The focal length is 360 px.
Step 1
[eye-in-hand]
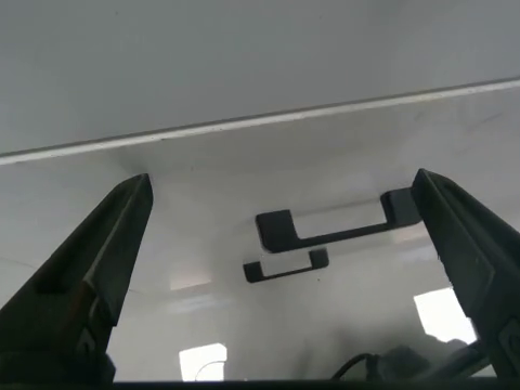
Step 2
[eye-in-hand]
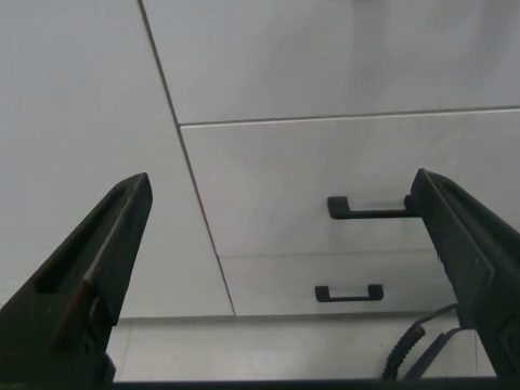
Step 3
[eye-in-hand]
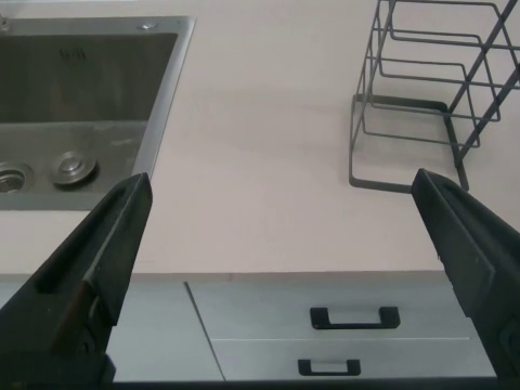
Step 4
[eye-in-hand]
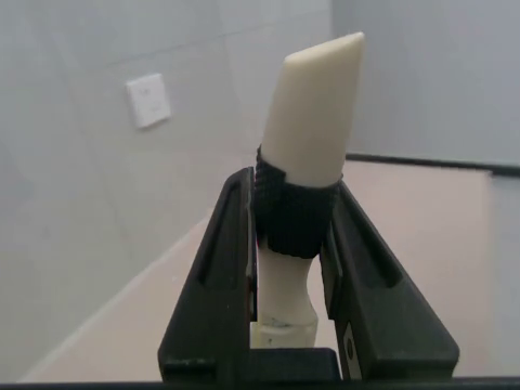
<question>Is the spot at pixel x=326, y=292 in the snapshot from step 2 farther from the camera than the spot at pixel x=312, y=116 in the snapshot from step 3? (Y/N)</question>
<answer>Y</answer>
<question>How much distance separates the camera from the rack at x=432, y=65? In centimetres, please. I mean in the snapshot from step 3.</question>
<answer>55.0 cm</answer>
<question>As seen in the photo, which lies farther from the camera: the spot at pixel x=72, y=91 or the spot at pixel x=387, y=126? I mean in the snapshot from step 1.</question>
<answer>The spot at pixel x=387, y=126</answer>
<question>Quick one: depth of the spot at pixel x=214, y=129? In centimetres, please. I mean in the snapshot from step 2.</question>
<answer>30.2 cm</answer>
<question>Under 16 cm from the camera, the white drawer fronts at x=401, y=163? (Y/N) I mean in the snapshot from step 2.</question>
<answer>N</answer>
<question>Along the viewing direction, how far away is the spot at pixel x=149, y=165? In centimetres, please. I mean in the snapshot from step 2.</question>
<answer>33.4 cm</answer>
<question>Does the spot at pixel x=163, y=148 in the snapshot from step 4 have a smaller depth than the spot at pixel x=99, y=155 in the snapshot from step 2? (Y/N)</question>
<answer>N</answer>
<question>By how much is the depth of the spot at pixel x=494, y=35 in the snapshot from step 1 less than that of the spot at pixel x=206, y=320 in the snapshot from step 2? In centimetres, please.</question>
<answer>63.4 cm</answer>
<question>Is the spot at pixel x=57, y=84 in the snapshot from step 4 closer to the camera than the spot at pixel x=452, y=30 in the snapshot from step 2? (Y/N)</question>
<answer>N</answer>
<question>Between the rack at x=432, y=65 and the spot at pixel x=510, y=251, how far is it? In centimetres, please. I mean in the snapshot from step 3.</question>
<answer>55.0 cm</answer>
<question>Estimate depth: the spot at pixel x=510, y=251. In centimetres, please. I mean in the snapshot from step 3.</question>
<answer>8.8 cm</answer>
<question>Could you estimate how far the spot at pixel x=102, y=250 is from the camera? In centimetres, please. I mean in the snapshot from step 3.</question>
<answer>8.9 cm</answer>
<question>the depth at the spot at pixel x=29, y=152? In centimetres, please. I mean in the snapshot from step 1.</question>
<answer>12.0 cm</answer>
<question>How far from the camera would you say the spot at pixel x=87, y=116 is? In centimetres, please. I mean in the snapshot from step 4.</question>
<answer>56.0 cm</answer>
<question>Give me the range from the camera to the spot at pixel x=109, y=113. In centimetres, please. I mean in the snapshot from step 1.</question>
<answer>11.1 cm</answer>
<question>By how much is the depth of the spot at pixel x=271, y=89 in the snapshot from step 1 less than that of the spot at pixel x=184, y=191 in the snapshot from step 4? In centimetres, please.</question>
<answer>66.3 cm</answer>
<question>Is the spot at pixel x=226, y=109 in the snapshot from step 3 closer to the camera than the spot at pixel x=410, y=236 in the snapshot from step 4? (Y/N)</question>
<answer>Y</answer>
